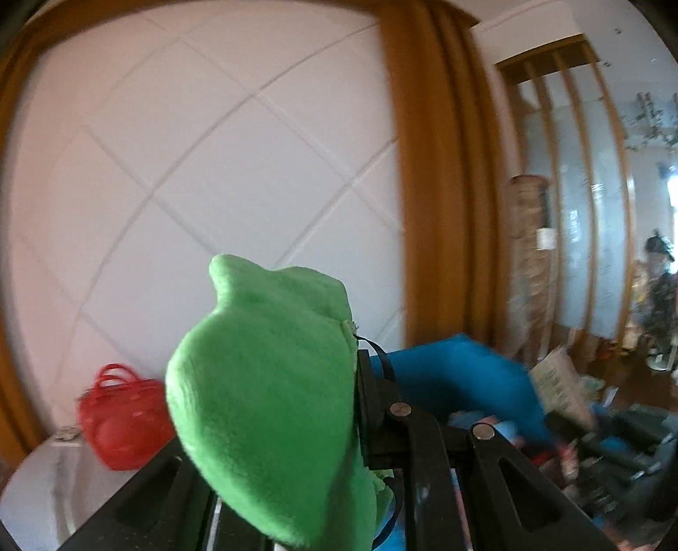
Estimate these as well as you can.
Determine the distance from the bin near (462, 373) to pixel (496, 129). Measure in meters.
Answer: Approximately 0.893 m.
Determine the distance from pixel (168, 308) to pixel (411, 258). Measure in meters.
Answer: Approximately 0.721 m.
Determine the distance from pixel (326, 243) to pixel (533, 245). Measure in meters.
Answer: Approximately 0.897 m.
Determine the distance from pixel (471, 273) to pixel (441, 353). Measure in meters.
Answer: Approximately 0.361 m.
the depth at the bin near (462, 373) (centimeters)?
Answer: Approximately 60.6 cm.
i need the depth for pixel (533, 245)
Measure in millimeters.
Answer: Approximately 958 mm.
